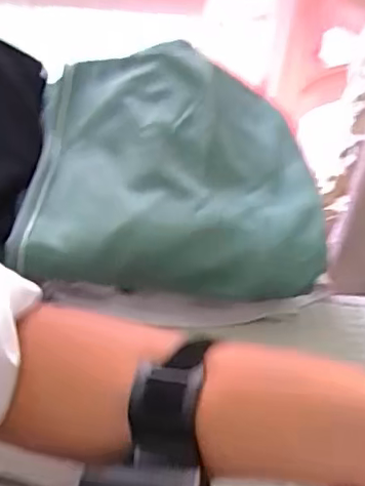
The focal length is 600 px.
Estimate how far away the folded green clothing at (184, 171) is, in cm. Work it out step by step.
Opposite edges: (3, 248), (325, 248)
Actual size ≈ 32.6 cm
Apparent size = 325 - 3 = 322 px
Depth = focal length × actual size / apparent size = 600 × 32.6 / 322 = 60.7 cm
